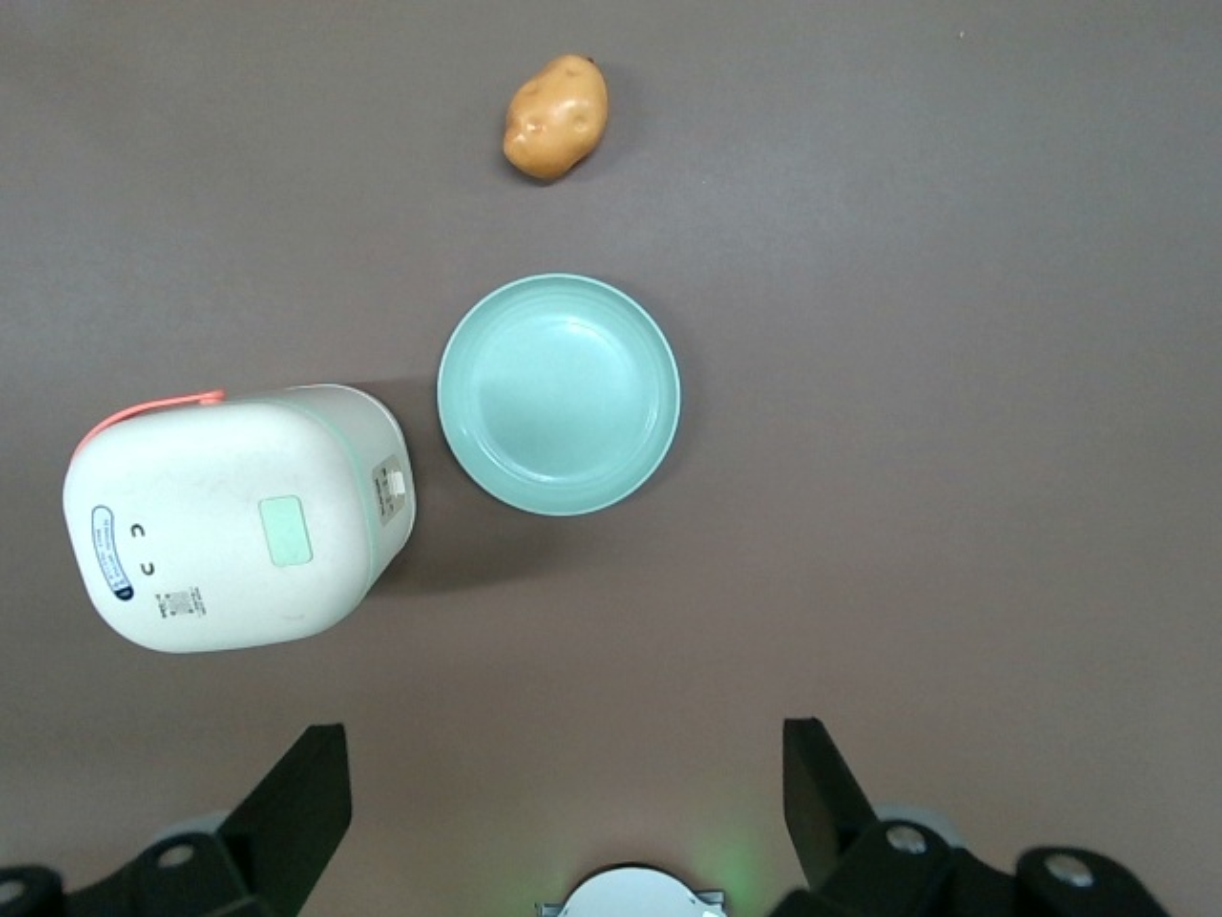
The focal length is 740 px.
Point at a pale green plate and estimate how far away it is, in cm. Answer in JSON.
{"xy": [558, 396], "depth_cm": 62.2}
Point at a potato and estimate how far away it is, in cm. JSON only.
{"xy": [556, 115], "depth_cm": 53.4}
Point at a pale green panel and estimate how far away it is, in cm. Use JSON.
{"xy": [283, 530], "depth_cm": 46.0}
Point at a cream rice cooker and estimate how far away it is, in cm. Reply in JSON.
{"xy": [231, 518], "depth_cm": 45.8}
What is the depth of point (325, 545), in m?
0.47
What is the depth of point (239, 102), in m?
0.58
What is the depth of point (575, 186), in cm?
59.2
